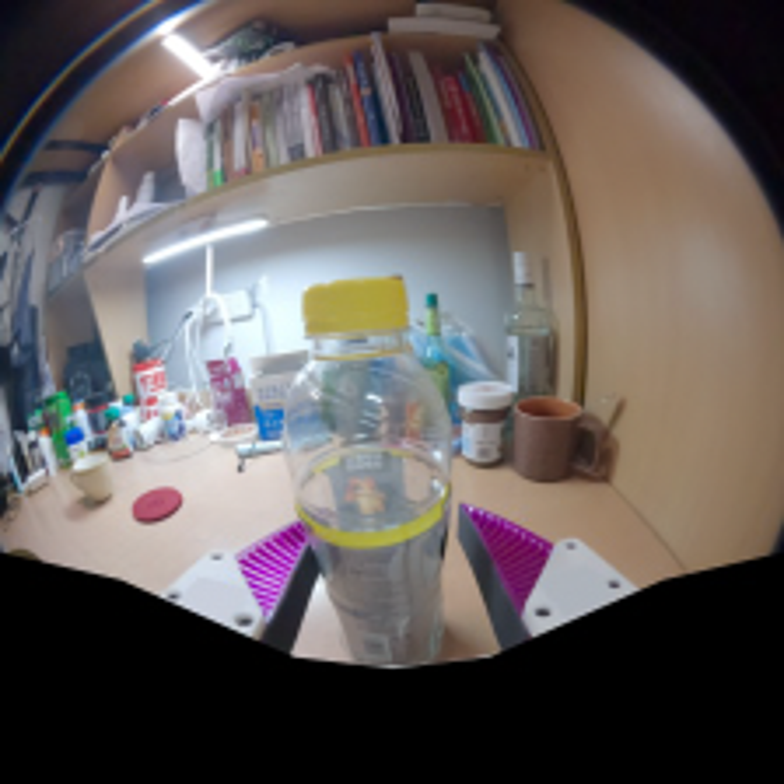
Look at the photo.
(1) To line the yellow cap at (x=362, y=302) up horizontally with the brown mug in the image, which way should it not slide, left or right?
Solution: left
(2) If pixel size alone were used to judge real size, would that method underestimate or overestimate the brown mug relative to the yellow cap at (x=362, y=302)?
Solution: underestimate
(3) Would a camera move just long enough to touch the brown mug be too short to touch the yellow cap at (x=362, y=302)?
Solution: no
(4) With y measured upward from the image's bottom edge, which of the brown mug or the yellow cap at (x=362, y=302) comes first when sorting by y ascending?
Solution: the brown mug
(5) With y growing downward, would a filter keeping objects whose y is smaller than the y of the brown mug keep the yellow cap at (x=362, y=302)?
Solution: yes
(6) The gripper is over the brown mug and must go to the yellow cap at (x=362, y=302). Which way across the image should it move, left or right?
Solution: left
